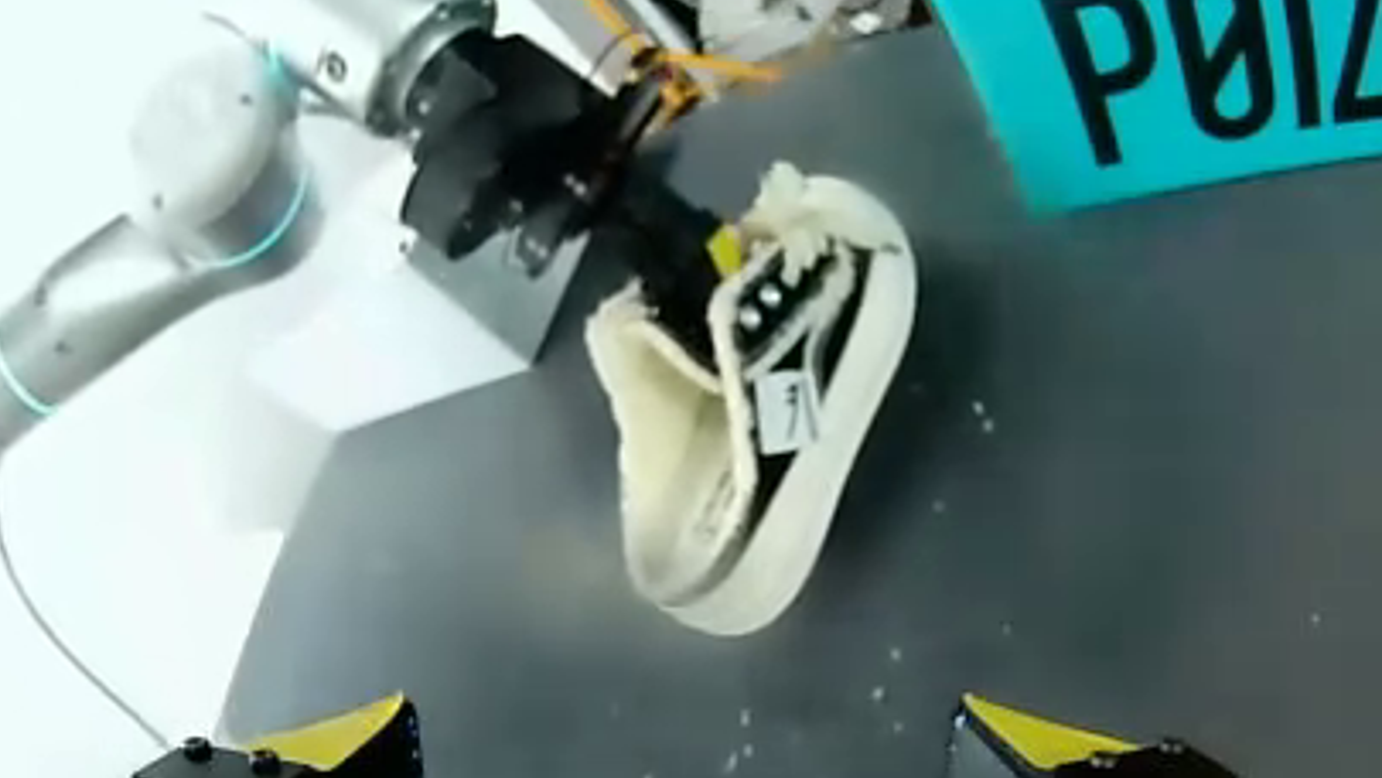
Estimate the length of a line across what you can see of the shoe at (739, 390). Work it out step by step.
Actual size ~ 14.2 cm
Edges: (585, 325), (864, 444)
Apparent size = sqrt((864 - 585)**2 + (444 - 325)**2) = 303 px
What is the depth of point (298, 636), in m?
0.602
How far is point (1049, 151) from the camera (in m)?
0.306
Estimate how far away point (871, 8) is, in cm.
150.3
